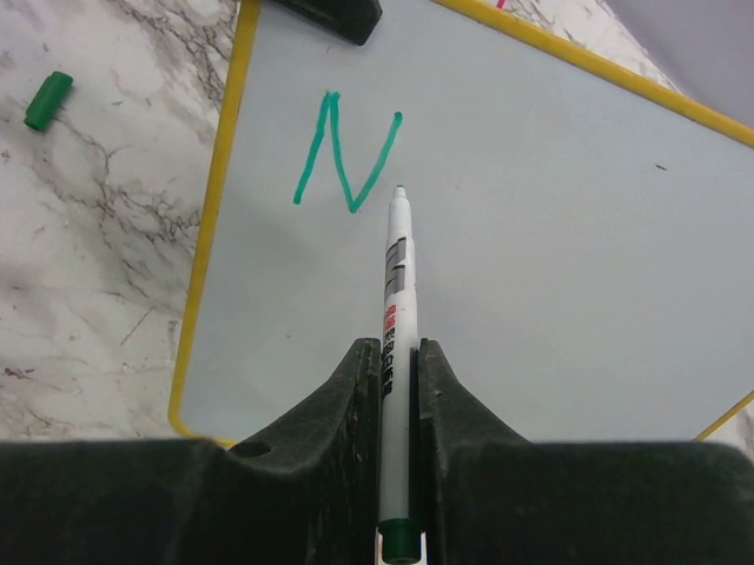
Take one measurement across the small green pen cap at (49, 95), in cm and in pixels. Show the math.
Real span ≈ 4.3 cm
Opposite edges: (30, 128), (63, 73)
Apparent span = √((63 - 30)² + (128 - 73)²) = 64 px
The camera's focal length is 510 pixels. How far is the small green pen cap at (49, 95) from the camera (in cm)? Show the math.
Depth = focal length · real span / apparent span = 510 · 4.3 / 64 = 34.3 cm
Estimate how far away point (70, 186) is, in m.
0.331
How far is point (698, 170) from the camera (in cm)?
22.3
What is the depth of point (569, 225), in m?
0.237
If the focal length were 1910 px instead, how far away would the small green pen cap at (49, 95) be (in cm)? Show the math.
Depth = focal length · real span / apparent span = 1910 · 4.3 / 64 = 128.3 cm
